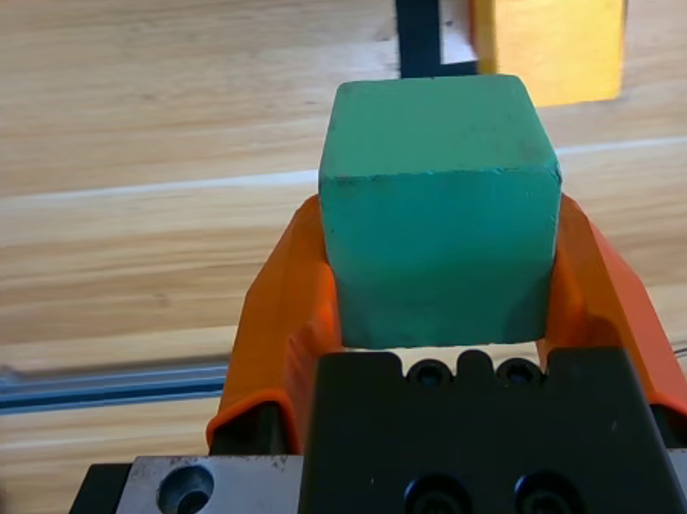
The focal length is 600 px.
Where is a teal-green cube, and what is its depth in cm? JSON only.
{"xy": [436, 208], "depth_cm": 10.7}
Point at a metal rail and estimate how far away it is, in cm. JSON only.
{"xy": [60, 389], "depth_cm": 33.3}
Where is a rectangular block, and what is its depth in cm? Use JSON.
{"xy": [551, 37], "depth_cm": 18.7}
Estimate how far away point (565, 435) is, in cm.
6.9
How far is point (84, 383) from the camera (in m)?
0.336
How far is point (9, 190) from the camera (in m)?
0.291
